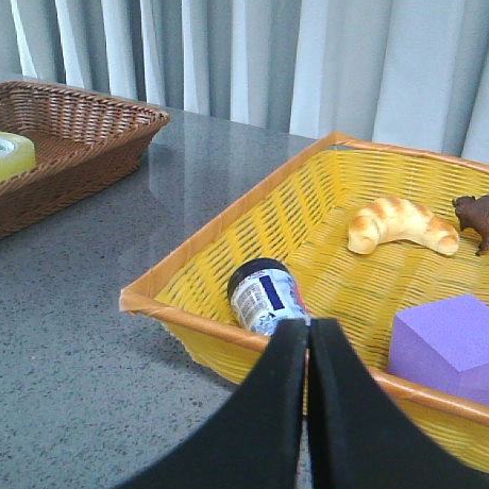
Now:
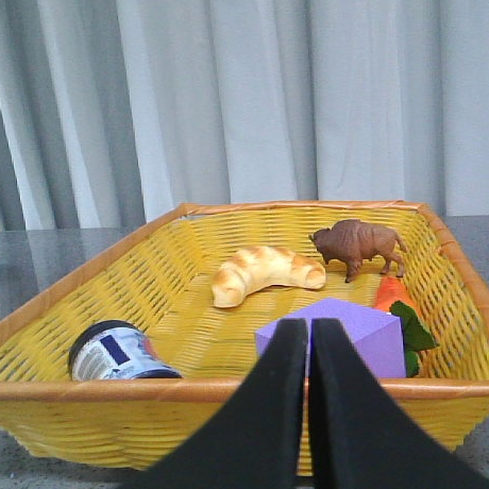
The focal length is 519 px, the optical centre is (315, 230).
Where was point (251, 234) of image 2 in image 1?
[392, 178]
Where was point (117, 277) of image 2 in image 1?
[272, 206]
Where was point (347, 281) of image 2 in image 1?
[478, 253]
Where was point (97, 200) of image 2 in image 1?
[250, 97]
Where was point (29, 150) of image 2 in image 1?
[198, 34]
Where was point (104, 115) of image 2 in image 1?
[273, 13]
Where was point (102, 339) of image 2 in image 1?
[261, 278]
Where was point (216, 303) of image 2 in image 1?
[350, 246]
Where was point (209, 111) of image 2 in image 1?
[377, 29]
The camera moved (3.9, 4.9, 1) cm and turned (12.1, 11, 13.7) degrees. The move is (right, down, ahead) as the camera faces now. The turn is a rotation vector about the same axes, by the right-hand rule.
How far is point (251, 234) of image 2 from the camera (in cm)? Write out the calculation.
Match in image 1: (392, 178)
Lens distortion: small
Corrected for the turn = (392, 178) rotated by (-12.1, -11, -13.7) degrees = (291, 283)
Disparity in y = 283 - 234 = 49 px
Pixels from centre = 283 - 230 = 53 px
Depth = (focal length * move down - pixels from centre * move ahead) / disparity = (519 * 4.9 - 53 * 1) / 49 = (2543.1 - 53) / 49 = 2490.1 / 49 = 50.8 cm
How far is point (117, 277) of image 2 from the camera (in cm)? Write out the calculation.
Match in image 1: (272, 206)
Lens distortion: small
Corrected for the turn = (272, 206) rotated by (-12.1, -11, -13.7) degrees = (177, 341)
Disparity in y = 341 - 277 = 64 px
Pixels from centre = 341 - 230 = 111 px
Depth = (focal length * move down - pixels from centre * move ahead) / disparity = (519 * 4.9 - 111 * 1) / 64 = (2543.1 - 111) / 64 = 2432.1 / 64 = 38.0 cm
